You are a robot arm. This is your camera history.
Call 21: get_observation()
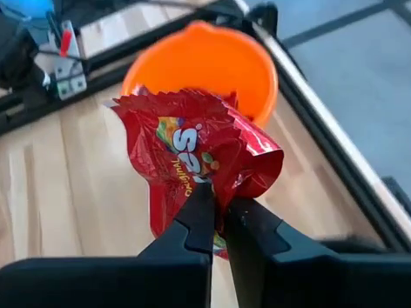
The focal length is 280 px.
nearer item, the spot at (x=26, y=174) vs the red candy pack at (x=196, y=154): The red candy pack at (x=196, y=154)
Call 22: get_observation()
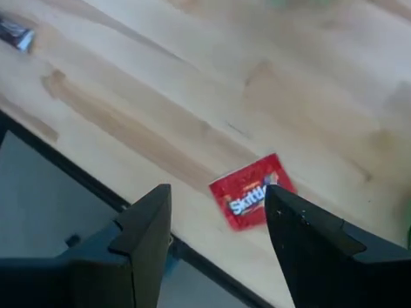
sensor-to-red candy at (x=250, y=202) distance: 12.5 inches
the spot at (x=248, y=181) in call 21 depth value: 3.7 inches
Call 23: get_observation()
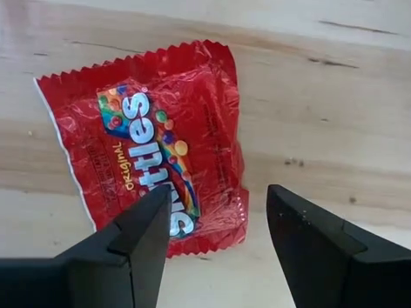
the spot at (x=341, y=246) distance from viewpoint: 2.5 inches
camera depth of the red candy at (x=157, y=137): 3.9 inches
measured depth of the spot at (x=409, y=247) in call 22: 11.0 inches
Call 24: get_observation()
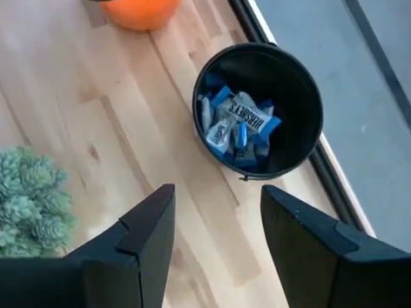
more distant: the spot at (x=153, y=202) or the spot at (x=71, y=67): The spot at (x=71, y=67)
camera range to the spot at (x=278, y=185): 16.4 inches
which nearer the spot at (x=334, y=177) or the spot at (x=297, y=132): The spot at (x=297, y=132)
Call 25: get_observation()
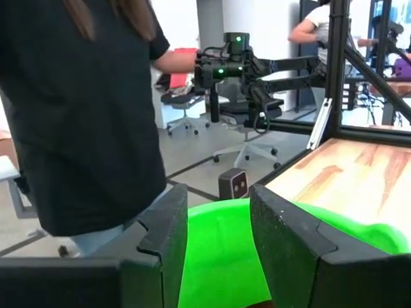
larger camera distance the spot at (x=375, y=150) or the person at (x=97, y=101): The spot at (x=375, y=150)
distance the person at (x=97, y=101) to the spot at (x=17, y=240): 65.6 inches
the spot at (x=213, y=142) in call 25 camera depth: 136.8 inches
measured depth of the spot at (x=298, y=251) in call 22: 3.2 inches
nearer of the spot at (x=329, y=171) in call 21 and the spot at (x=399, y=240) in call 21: The spot at (x=399, y=240) in call 21
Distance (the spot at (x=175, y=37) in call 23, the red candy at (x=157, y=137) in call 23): 1.4 inches
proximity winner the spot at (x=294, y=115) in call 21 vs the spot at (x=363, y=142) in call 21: The spot at (x=294, y=115) in call 21
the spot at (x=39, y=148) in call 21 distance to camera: 18.3 inches
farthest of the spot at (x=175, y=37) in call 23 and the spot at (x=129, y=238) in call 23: The spot at (x=175, y=37) in call 23
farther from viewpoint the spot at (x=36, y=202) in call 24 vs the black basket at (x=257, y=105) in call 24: The black basket at (x=257, y=105) in call 24
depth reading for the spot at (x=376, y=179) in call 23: 4.5 inches
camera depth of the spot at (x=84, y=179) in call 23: 4.2 inches
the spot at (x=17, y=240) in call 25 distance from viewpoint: 68.7 inches
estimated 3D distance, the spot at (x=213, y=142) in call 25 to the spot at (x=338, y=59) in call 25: 108.8 inches
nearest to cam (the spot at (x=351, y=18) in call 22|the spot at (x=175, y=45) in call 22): The spot at (x=351, y=18) in call 22
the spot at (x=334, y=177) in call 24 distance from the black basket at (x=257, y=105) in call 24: 6.3 inches
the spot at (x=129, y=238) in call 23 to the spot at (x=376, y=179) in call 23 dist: 3.9 inches
